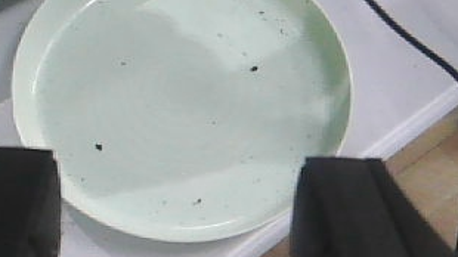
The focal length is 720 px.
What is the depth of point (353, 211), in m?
0.098
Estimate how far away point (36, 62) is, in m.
0.408
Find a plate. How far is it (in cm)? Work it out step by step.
Pixel: (179, 79)
Endpoints: (12, 93), (349, 93)
Size in pixels = 349 - 12 = 337 px
True size ~ 18.3 cm
Depth = focal length * true size / size in pixels = 720 * 18.3 / 337 = 39.1 cm
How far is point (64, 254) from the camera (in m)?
0.362
